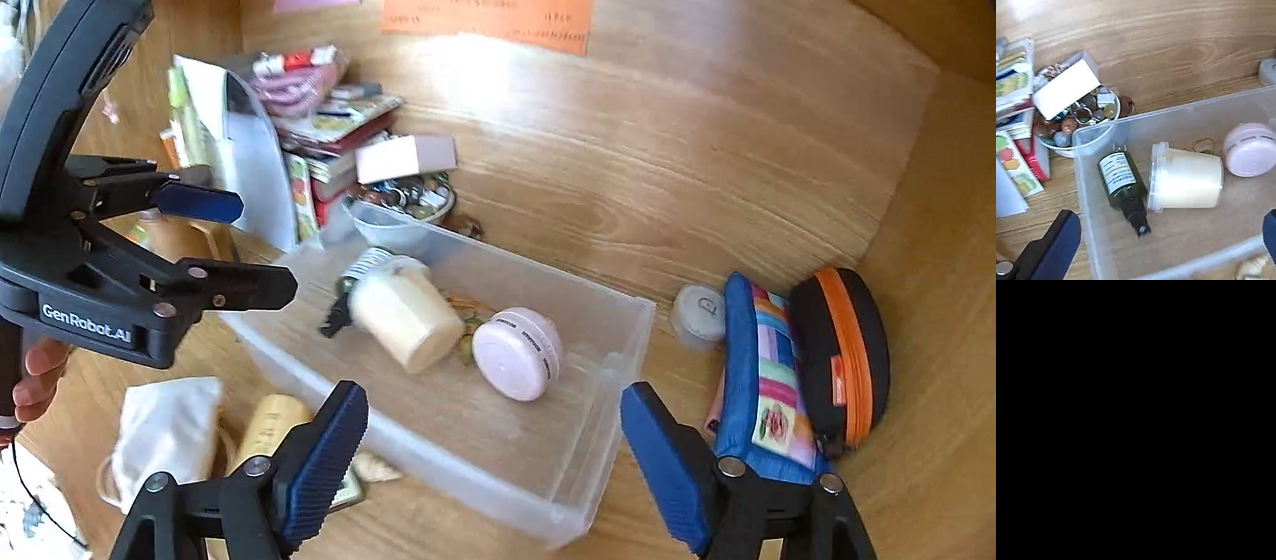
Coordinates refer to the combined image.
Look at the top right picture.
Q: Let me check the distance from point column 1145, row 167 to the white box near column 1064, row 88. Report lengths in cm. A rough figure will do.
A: 13
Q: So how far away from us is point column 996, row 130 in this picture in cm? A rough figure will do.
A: 24
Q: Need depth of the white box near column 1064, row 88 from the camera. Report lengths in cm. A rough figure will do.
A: 27
